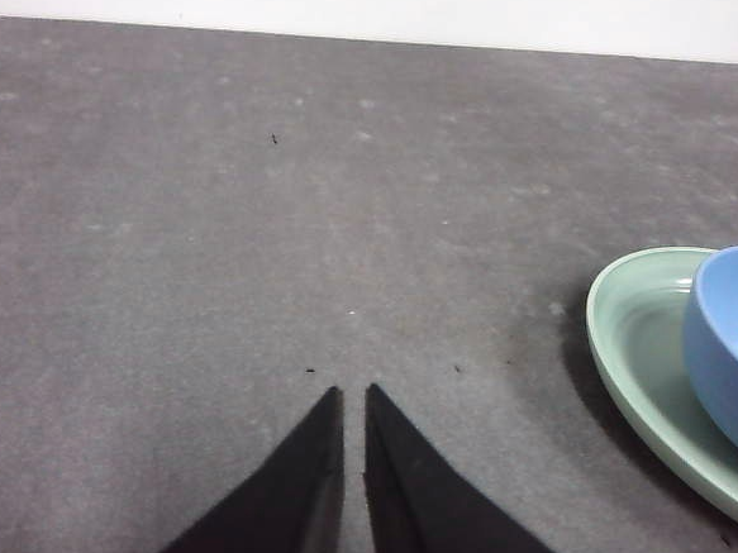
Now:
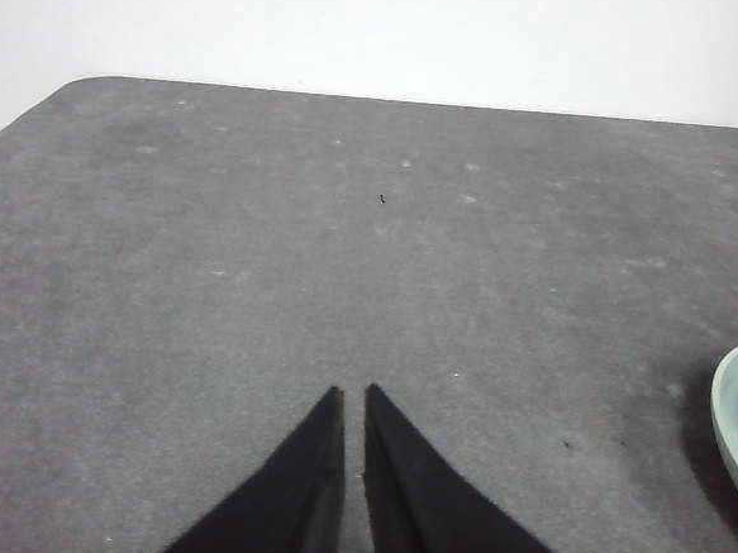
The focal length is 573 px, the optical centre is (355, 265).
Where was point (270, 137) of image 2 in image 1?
[149, 77]
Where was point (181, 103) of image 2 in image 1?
[46, 42]
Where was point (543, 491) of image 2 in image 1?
[435, 415]
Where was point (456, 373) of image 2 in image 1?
[352, 311]
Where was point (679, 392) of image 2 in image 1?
[560, 311]
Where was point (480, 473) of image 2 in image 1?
hidden
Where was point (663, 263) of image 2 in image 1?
[548, 190]
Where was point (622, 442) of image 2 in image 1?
[508, 361]
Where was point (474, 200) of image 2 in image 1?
[368, 137]
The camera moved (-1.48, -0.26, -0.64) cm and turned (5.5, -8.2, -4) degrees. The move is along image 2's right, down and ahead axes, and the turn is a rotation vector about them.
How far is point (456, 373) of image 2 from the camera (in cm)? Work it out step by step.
Same point in image 1: (352, 311)
Lens distortion: small
Without the rotation = (352, 311) rotated by (-5.5, 8.2, 4) degrees = (430, 370)
Disparity in x = 430 - 456 = -26 px
Pixels from centre = 430 - 355 = 75 px
Depth = (focal length · move right - pixels from centre · move ahead) / disparity = (573 · (-1.48) - 75 · (-0.64)) / (-26) = (-848.04 - (-48)) / (-26) = -800.04 / (-26) = 30.8 cm
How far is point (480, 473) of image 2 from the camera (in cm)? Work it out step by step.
Same point in image 1: hidden, so can't triangulate
Depth by eye ≈ 25.4 cm
